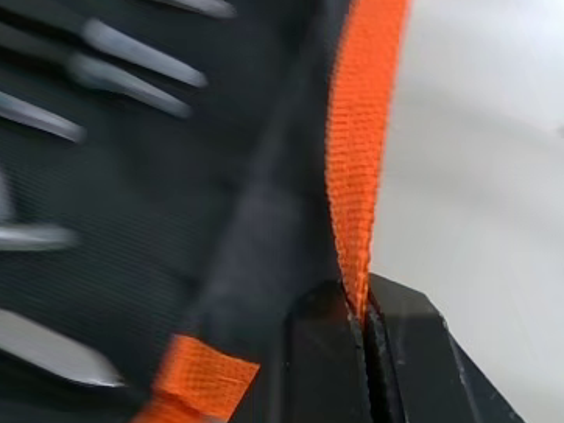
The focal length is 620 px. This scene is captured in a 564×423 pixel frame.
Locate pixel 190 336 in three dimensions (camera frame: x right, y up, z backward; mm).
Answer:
(-16, -22, -107)

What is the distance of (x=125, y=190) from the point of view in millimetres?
128

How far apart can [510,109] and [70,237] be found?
10.5 centimetres

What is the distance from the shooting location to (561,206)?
0.136m

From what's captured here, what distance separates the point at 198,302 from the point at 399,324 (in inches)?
1.87

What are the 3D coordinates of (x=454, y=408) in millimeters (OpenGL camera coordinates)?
(18, -20, -62)

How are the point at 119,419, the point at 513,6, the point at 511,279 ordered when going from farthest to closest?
the point at 513,6 → the point at 511,279 → the point at 119,419

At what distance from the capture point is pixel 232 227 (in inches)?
4.74

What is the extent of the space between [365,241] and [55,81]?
0.290ft

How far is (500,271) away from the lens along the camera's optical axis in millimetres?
125

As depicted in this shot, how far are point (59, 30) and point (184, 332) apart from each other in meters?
0.085

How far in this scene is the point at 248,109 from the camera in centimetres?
14.0

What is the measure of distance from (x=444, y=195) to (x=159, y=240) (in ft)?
0.198

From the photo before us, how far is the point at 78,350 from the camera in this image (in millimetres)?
106

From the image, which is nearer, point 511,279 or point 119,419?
point 119,419

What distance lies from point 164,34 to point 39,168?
1.83 inches

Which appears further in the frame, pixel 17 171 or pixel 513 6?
pixel 513 6

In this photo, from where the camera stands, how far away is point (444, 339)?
70 millimetres

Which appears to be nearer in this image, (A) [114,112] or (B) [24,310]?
(B) [24,310]

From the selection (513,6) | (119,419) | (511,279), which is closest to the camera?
(119,419)

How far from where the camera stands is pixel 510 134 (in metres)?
0.145

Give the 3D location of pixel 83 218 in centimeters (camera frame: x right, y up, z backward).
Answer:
(-3.9, -0.1, -12.3)

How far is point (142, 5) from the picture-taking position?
0.157 meters
